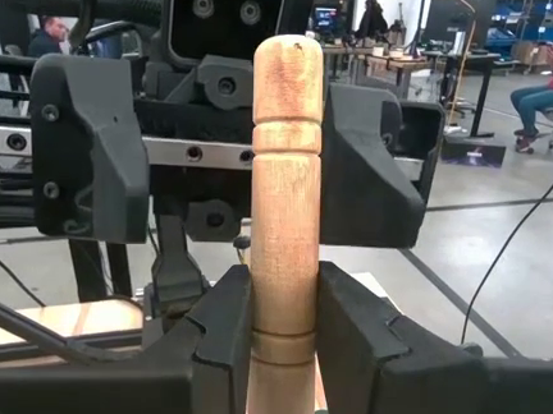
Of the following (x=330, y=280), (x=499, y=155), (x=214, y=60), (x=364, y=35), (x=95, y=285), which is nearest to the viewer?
(x=330, y=280)

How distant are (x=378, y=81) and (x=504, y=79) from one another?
2.361 meters

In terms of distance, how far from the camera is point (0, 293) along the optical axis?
6.817 ft

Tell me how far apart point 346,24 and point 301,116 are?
6.522m

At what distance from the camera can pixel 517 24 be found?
5929 mm

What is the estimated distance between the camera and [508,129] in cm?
520.2

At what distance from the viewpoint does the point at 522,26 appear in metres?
5.902

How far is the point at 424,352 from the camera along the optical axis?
0.211 feet

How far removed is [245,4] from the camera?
0.546 ft

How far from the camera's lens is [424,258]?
8.722 ft

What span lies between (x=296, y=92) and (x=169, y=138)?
0.074 metres

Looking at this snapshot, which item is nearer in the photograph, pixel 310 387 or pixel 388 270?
pixel 310 387

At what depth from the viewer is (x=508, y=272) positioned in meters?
2.546

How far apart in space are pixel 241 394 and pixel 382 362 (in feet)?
0.100

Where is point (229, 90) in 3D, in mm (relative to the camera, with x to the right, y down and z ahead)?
(-18, -45, 160)

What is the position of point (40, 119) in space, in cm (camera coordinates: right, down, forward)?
(-7.5, -2.8, 12.5)

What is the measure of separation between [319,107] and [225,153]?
6.6 centimetres

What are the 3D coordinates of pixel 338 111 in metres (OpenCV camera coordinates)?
(0.020, -0.032, 0.142)

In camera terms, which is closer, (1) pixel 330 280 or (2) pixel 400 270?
(1) pixel 330 280

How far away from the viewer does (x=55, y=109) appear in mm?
124

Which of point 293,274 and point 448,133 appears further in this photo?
point 448,133

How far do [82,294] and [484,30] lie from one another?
192.58 inches

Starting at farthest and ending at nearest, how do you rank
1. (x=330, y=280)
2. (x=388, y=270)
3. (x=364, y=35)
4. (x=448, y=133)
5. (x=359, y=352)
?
1. (x=364, y=35)
2. (x=448, y=133)
3. (x=388, y=270)
4. (x=330, y=280)
5. (x=359, y=352)
